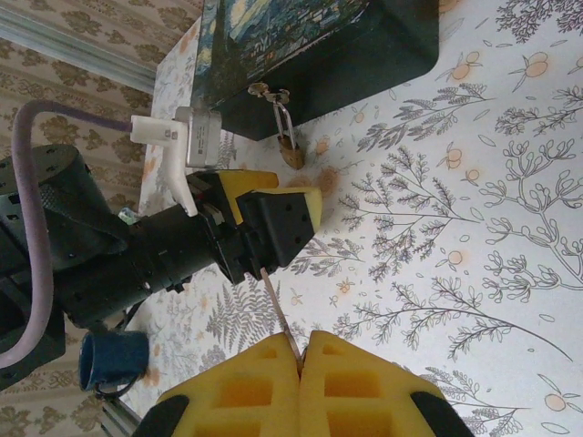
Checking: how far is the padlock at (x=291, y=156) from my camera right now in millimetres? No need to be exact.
350 millimeters
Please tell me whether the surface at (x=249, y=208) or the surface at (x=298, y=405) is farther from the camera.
the surface at (x=249, y=208)
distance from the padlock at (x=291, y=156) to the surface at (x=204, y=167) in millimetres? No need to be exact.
114 millimeters
